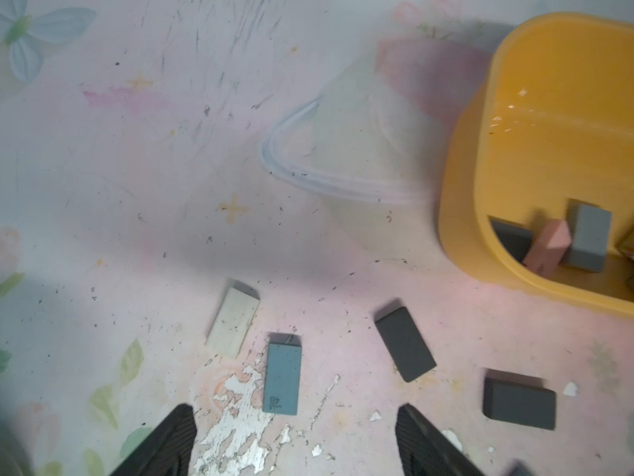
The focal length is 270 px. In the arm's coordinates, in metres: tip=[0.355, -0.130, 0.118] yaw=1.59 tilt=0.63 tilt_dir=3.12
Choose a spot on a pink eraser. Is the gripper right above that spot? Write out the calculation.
Pink eraser: pixel (549, 246)
Spot straight below the gripper: (294, 346)
Gap right in the image ≈ 0.179 m
Gap up in the image ≈ 0.066 m
Image right, in the arm's axes = (cos(yaw), sin(yaw)) = (cos(1.59), sin(1.59)) = (-0.019, 1.000)
Image up, in the arm's axes = (-sin(yaw), cos(yaw)) = (-1.000, -0.019)
Move = gap right × image right + gap up × image up = 0.179 × (-0.019, 1.000) + 0.066 × (-1.000, -0.019) = (-0.069, 0.178) m
Goal = tip + move = (0.355, -0.130) + (-0.069, 0.178) = (0.286, 0.048) m
Distance to move = √((-0.069)² + 0.178²) = 0.191 m
Lined up (within 0.02 m)? 0.191 ≥ 0.02, so no
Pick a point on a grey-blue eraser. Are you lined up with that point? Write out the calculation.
Grey-blue eraser: pixel (285, 356)
Spot straight below the gripper: (294, 346)
Gap right in the image ≈ -0.006 m
Gap up in the image ≈ -0.006 m
Image right, in the arm's axes = (cos(yaw), sin(yaw)) = (cos(1.59), sin(1.59)) = (-0.019, 1.000)
Image up, in the arm's axes = (-sin(yaw), cos(yaw)) = (-1.000, -0.019)
Move = gap right × image right + gap up × image up = -0.006 × (-0.019, 1.000) + (-0.006) × (-1.000, -0.019) = (0.006, -0.006) m
Goal = tip + move = (0.355, -0.130) + (0.006, -0.006) = (0.361, -0.136) m
Distance to move = √(0.006² + (-0.006)²) = 0.008 m
Lined up (within 0.02 m)? 0.008 < 0.02, so yes
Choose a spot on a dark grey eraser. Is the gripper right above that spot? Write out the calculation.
Dark grey eraser: pixel (520, 404)
Spot straight below the gripper: (294, 346)
Gap right in the image ≈ 0.158 m
Gap up in the image ≈ -0.036 m
Image right, in the arm's axes = (cos(yaw), sin(yaw)) = (cos(1.59), sin(1.59)) = (-0.019, 1.000)
Image up, in the arm's axes = (-sin(yaw), cos(yaw)) = (-1.000, -0.019)
Move = gap right × image right + gap up × image up = 0.158 × (-0.019, 1.000) + (-0.036) × (-1.000, -0.019) = (0.033, 0.159) m
Goal = tip + move = (0.355, -0.130) + (0.033, 0.159) = (0.388, 0.029) m
Distance to move = √(0.033² + 0.159²) = 0.162 m
Lined up (within 0.02 m)? 0.162 ≥ 0.02, so no
